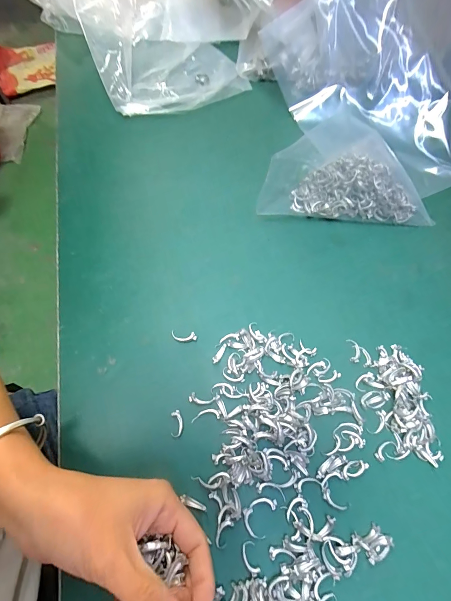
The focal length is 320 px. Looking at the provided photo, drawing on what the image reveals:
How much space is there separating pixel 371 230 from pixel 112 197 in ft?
1.028

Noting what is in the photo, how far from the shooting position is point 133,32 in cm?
50.8

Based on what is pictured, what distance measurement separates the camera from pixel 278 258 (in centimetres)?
35.4

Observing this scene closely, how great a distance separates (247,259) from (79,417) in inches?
8.74

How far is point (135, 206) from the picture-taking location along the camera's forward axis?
386 millimetres

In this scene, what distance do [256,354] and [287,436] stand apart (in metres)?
0.074

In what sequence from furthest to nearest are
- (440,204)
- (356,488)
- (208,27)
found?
(208,27) > (440,204) > (356,488)

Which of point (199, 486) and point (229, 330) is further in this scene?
point (229, 330)

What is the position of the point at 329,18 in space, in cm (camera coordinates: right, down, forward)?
(13.0, -35.2, 40.4)

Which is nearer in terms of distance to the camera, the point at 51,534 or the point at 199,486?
the point at 51,534

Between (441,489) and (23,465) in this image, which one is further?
(441,489)

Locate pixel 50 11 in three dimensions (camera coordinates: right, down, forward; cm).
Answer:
(-29.5, -48.6, 54.5)

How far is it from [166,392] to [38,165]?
4.923 feet

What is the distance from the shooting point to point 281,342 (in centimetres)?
31.4

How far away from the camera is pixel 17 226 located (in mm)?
1292

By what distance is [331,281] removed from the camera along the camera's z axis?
349 mm

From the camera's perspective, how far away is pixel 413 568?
0.240 m

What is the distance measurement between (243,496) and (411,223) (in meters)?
0.348

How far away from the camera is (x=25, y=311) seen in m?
1.128

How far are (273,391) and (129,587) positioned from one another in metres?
0.169

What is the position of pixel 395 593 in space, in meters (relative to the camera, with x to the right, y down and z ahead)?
(0.122, 0.211, 0.233)

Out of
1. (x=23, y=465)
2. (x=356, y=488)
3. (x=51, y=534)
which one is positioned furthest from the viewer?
(x=356, y=488)

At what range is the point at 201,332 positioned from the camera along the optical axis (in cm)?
31.6
